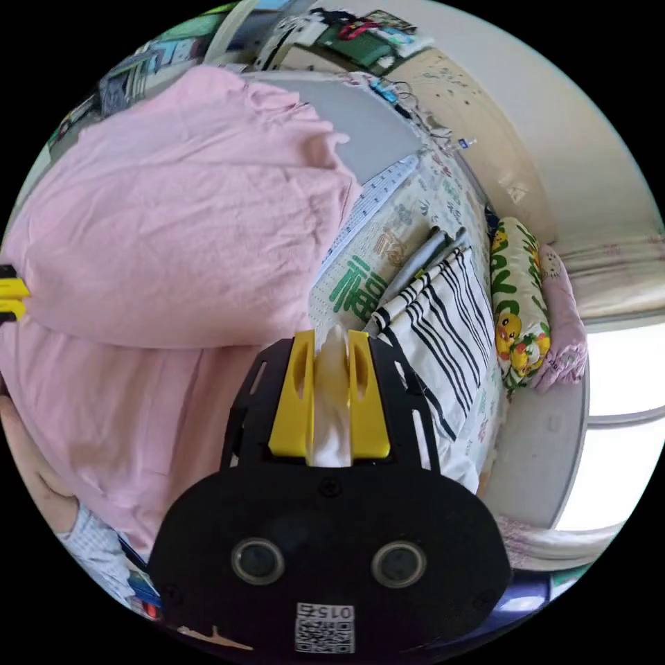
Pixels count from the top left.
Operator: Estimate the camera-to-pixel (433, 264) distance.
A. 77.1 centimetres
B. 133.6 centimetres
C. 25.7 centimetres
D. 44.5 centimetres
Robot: D.
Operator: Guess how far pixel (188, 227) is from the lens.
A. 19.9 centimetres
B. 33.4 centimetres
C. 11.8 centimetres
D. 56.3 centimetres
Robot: A.
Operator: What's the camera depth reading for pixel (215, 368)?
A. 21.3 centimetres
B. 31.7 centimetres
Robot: A.
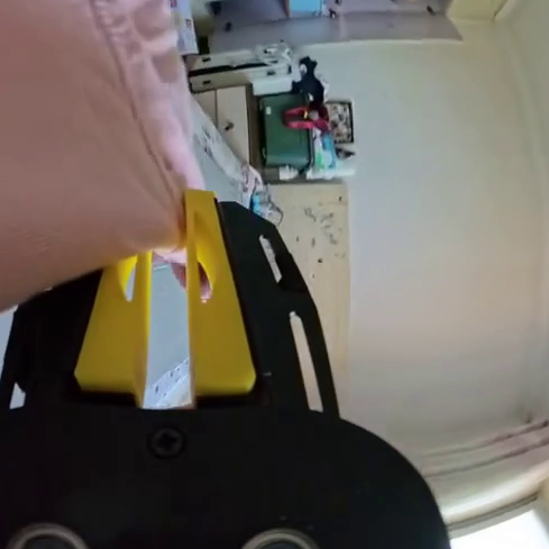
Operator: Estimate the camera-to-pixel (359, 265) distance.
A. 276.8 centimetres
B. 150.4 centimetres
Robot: A.
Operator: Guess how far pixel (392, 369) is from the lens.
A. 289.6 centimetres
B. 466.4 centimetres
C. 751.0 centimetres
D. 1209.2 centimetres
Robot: A.
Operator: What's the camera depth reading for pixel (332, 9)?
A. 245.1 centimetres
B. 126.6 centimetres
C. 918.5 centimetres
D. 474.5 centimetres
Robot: A.
